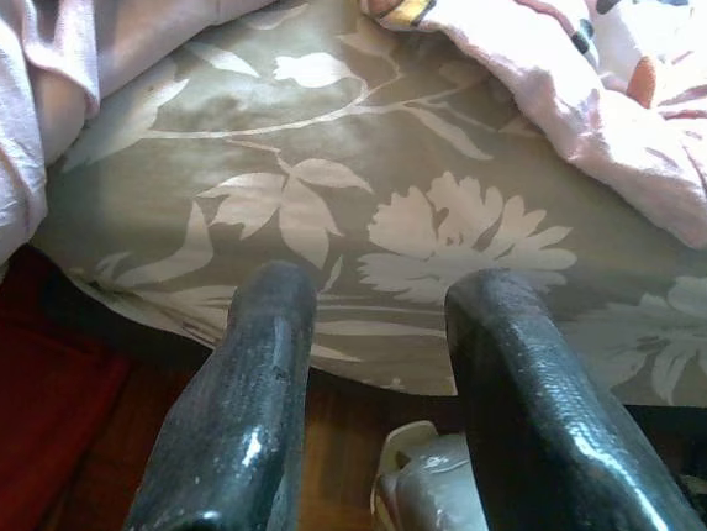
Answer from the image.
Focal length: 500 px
Q1. Q: distance between pixel column 232, row 348 and pixel column 475, row 217 in mm? Return JSON.
A1. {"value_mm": 204}

Q2. Q: distance between pixel column 62, row 169 and pixel column 339, row 273 in mm? Return JSON.
A2. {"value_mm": 160}

Q3. Q: distance between pixel column 172, row 174 and pixel column 426, row 329 in mm? Return JSON.
A3. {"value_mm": 175}

Q4. Would pixel column 62, row 169 be farther from the viewpoint than pixel column 232, row 348? Return JSON.
A4. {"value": true}

Q5. Depth reading at pixel column 172, row 174 in mm? Return JSON.
A5. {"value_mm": 265}

Q6. How far off is pixel column 426, row 329 from whoever took this picture in mm? Return JSON.
A6. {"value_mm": 314}

